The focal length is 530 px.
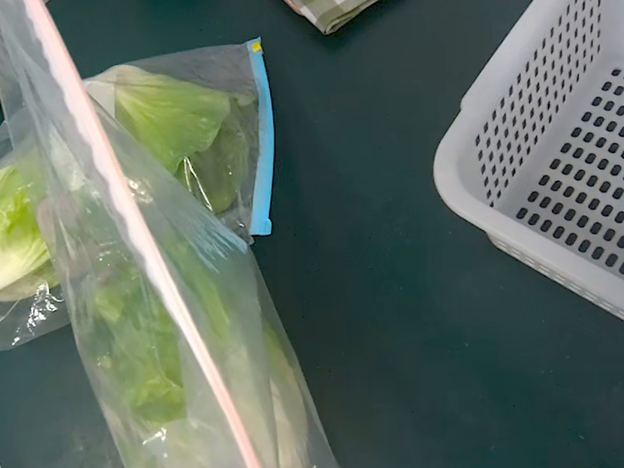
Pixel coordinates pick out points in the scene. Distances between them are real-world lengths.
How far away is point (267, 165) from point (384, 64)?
0.162m

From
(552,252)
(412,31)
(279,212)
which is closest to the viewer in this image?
(552,252)

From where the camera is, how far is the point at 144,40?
606 millimetres

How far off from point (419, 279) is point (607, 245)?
134 mm

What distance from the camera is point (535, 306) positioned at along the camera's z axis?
0.406 m

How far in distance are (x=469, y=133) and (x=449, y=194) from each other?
4.5 cm

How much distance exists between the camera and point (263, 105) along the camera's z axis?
49.0 centimetres

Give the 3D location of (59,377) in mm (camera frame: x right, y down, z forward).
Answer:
(-225, 119, 446)

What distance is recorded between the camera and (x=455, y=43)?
0.522 meters

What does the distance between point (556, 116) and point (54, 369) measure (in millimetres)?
472

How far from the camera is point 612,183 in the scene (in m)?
0.431

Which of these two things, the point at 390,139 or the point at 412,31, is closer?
the point at 390,139

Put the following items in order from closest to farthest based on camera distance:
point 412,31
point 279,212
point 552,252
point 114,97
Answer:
point 552,252, point 114,97, point 279,212, point 412,31

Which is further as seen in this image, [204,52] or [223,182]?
[204,52]

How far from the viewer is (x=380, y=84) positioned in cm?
51.8

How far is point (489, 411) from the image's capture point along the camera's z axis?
1.247ft

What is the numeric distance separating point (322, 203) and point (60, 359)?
0.882ft

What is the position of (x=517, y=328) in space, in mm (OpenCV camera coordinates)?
(149, 65, 401)

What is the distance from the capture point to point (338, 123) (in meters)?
0.508

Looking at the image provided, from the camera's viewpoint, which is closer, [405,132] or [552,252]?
[552,252]

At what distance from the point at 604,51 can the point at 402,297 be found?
0.846 feet

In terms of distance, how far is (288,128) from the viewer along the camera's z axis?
51.5 centimetres

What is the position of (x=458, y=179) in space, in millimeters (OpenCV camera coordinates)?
(91, -32, 346)
